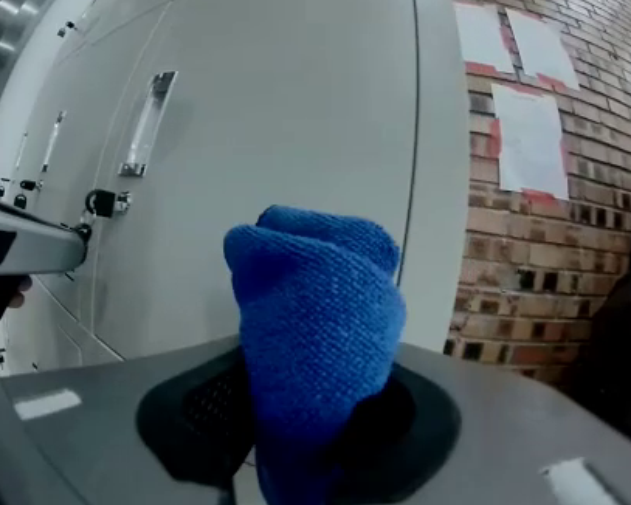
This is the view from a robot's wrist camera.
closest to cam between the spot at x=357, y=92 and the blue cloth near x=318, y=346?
Should be the blue cloth near x=318, y=346.

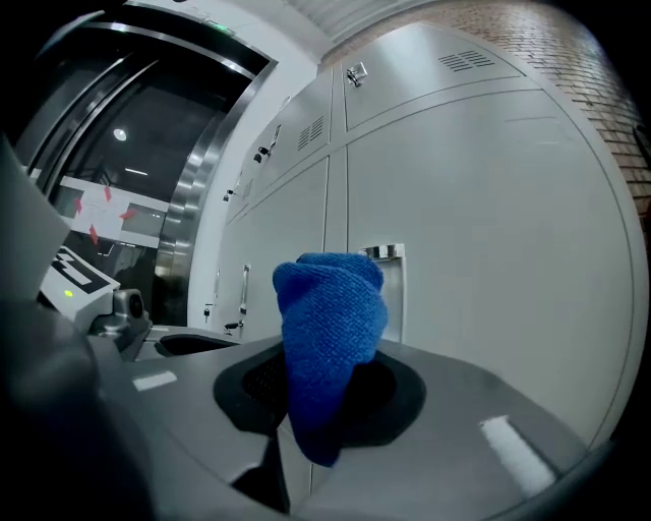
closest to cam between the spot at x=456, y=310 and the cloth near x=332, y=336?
Should be the cloth near x=332, y=336.

